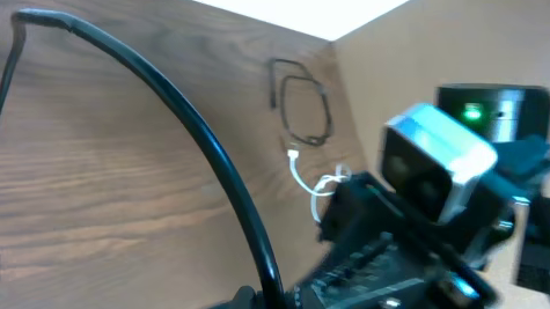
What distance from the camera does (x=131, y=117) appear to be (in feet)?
1.569

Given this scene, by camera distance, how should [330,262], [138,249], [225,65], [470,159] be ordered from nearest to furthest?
[470,159] < [330,262] < [138,249] < [225,65]

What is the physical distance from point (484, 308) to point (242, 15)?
66.3 centimetres

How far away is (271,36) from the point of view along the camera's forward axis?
77.6 centimetres

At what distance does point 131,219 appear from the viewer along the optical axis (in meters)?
0.438

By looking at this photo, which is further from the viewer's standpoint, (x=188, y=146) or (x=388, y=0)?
(x=388, y=0)

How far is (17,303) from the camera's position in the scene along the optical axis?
0.332m

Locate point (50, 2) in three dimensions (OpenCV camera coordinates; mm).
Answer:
(-258, -174, 440)

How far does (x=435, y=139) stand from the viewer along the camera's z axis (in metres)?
0.157

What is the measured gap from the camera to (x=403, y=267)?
177 millimetres

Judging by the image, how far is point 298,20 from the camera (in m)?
0.819

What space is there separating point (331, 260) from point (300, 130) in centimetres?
59.2

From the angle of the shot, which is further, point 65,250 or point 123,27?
point 123,27

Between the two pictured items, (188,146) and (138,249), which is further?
(188,146)

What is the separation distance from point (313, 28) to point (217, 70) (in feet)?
1.145

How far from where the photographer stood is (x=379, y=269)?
0.582ft

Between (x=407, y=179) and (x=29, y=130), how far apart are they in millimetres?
375

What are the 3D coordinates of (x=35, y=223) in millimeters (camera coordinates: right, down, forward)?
(-233, 68, 362)

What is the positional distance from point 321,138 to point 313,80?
0.457 ft

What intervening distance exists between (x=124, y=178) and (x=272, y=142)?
0.975ft

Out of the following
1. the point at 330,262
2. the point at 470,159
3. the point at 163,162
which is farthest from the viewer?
the point at 163,162

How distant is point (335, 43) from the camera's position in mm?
985

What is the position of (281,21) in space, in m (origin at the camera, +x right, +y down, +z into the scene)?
(0.015, -0.278, 0.803)
